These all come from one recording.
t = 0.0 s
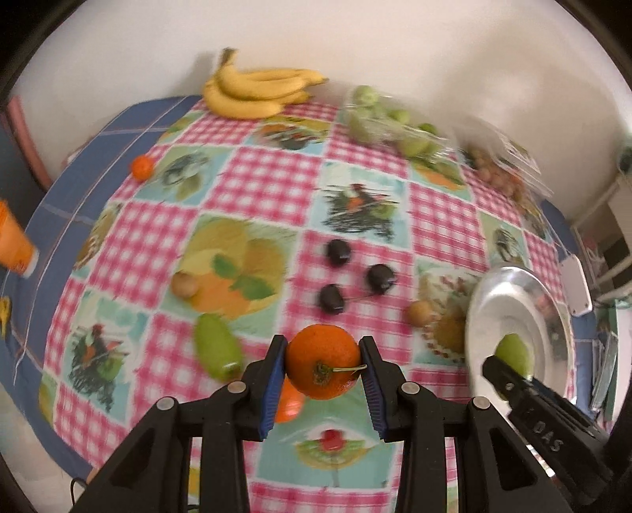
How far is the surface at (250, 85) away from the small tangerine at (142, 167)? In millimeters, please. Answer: 217 millimeters
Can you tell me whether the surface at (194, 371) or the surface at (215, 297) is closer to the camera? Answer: The surface at (194, 371)
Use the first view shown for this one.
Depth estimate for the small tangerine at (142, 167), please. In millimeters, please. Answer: 236 millimeters
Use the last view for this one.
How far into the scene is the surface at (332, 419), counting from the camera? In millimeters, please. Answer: 175 millimeters
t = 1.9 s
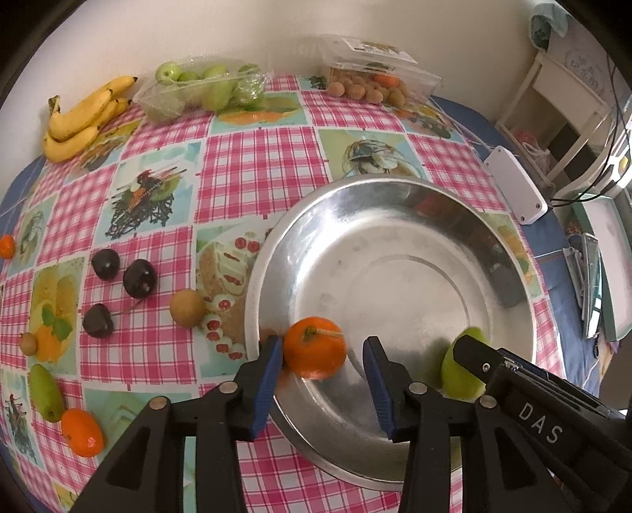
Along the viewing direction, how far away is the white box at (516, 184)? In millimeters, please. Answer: 233 millimeters
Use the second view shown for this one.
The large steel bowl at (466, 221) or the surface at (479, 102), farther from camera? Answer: The surface at (479, 102)
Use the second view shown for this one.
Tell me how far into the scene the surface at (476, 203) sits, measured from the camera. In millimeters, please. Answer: 236 millimeters
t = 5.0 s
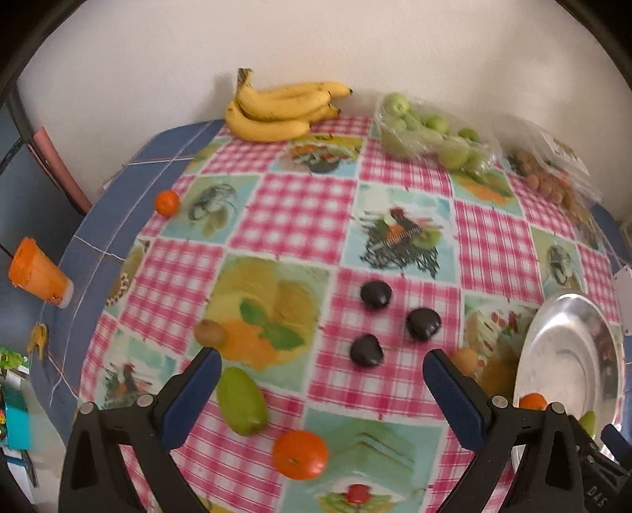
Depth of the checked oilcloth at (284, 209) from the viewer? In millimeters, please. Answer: 269 millimeters
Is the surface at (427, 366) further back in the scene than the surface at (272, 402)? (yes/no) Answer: No
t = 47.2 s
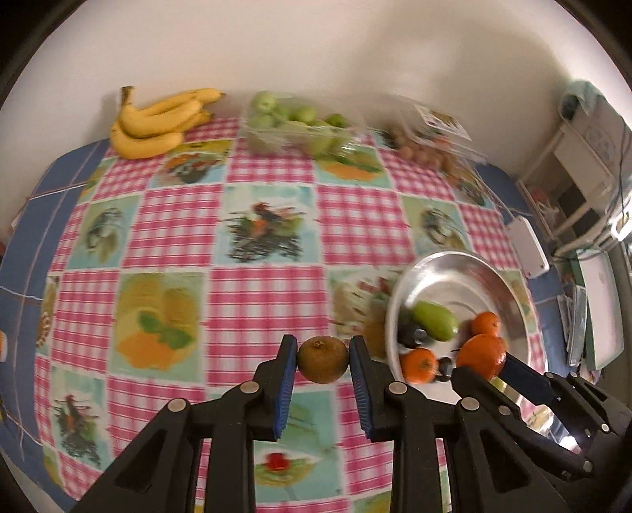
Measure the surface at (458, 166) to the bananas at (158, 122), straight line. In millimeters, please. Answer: 560 millimeters
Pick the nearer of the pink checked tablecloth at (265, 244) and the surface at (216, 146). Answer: The pink checked tablecloth at (265, 244)
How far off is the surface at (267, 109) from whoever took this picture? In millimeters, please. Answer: 307 millimeters
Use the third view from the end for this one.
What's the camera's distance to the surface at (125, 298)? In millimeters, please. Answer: 147 millimeters
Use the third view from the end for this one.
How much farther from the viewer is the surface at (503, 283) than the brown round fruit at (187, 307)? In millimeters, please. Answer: 43 millimeters
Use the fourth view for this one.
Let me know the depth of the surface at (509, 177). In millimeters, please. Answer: 490 millimeters
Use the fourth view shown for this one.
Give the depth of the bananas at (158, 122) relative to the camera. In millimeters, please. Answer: 258 millimeters
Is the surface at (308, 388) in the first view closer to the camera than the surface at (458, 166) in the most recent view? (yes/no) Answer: Yes
